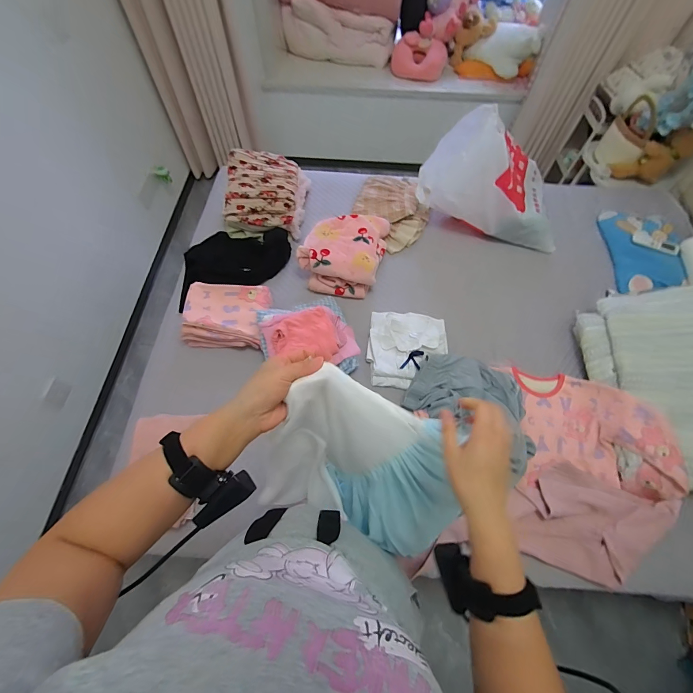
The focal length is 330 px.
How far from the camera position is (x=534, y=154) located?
1871mm

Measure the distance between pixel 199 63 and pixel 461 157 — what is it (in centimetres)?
146.0

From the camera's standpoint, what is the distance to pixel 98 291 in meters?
1.318

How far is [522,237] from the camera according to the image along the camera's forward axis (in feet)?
3.857

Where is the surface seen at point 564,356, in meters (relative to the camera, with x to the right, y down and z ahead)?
(0.691, 0.033, 1.052)

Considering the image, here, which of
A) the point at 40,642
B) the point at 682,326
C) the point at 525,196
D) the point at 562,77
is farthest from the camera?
the point at 562,77

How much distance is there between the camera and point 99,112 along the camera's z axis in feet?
4.483

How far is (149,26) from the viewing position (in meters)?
1.494

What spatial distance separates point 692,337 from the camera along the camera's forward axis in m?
0.857

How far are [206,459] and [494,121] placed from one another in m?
1.164

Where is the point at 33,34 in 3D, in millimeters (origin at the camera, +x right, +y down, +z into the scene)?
(-986, -979, 1041)

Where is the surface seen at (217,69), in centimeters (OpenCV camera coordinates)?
(-64.7, -138.2, 165.9)

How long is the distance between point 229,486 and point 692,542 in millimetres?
1272

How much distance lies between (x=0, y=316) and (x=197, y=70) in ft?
5.109

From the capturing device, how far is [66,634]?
0.232 m

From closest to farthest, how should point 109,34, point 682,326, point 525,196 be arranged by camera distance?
1. point 682,326
2. point 525,196
3. point 109,34

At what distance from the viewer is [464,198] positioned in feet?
3.720

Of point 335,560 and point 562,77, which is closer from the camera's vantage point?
point 335,560

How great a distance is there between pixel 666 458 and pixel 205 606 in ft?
3.523

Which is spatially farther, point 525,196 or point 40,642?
point 525,196

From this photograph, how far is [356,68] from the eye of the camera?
1.896 metres

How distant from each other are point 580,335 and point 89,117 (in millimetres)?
2015

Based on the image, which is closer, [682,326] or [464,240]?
[682,326]
